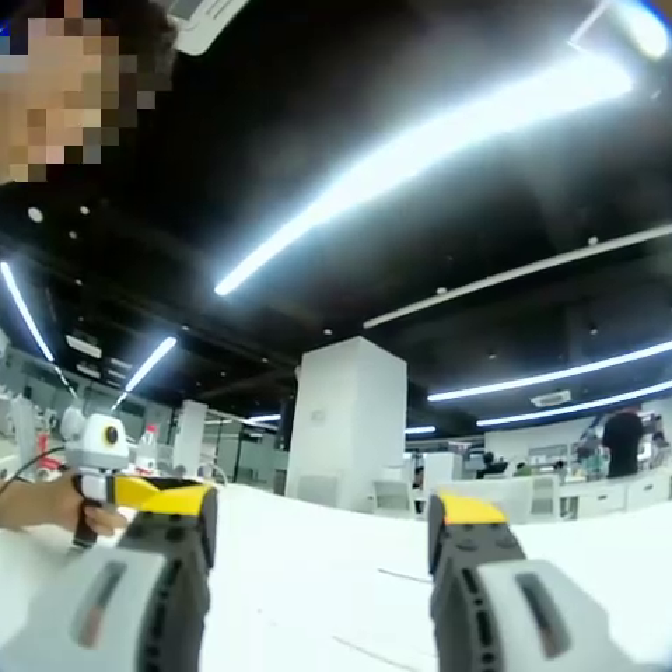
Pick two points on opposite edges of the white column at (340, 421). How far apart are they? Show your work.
Actual size ≈ 139.2 cm
Edge pixels: (295, 416), (405, 429)
Size in the image = √((405 − 295)² + (429 − 416)²) = 111 px
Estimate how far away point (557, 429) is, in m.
5.012
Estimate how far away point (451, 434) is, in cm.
556.1
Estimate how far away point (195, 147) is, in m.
1.663
